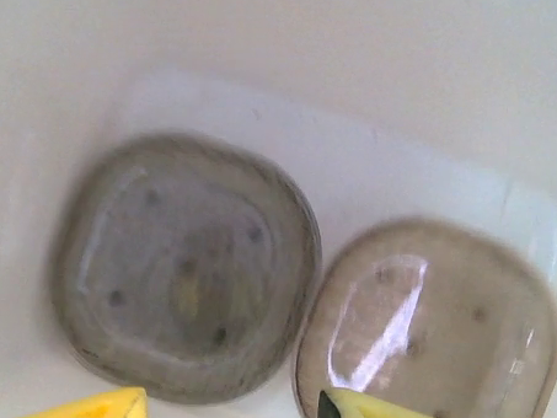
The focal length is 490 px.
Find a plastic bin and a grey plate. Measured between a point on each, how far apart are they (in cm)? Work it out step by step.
Plastic bin: at (344, 86), depth ≈ 28.6 cm
Grey plate: at (186, 266), depth ≈ 28.8 cm
Gap across the image ≈ 14.2 cm
Depth gap = 28.8 − 28.6 = 0.2 cm
Total distance = √(gap across the image² + depth gap²) = √(14.2² + 0.2²) = 14.2 cm
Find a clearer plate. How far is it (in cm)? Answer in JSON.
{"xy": [432, 321], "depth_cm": 29.3}
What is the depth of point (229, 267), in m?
0.288
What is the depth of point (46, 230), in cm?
26.1
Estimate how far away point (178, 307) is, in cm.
28.7
